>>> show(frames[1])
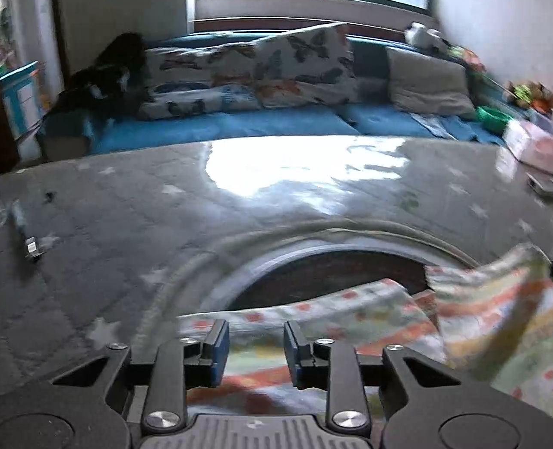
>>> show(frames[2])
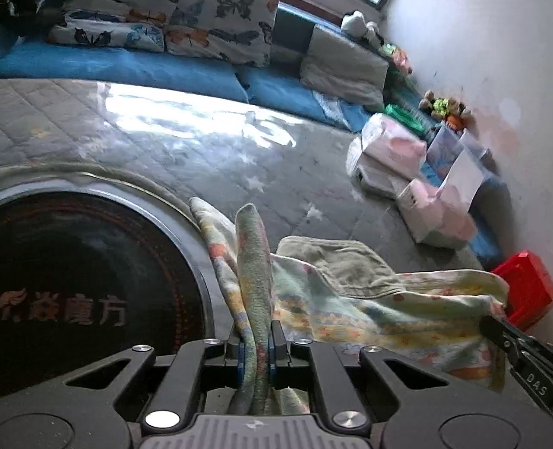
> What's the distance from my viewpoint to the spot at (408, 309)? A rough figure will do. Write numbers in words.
Twenty-six centimetres.
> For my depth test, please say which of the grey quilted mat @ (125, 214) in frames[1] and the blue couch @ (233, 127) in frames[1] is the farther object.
The blue couch.
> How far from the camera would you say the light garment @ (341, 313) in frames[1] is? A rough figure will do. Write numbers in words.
Twenty-one centimetres.
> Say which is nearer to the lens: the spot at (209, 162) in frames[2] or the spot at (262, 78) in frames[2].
The spot at (209, 162) in frames[2].
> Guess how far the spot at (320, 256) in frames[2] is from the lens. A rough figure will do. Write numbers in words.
Thirty-one centimetres.
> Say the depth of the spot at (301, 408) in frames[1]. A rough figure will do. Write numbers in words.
Fifteen centimetres.
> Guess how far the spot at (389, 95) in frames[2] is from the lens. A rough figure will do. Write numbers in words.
Two hundred six centimetres.
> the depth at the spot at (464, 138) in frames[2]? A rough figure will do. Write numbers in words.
One hundred fifty centimetres.
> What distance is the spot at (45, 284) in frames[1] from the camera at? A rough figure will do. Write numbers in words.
Twenty-one centimetres.
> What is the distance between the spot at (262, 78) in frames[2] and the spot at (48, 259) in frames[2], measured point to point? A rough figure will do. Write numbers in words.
One hundred fifty-six centimetres.
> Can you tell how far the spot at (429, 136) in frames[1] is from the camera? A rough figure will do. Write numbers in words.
One hundred thirty-eight centimetres.
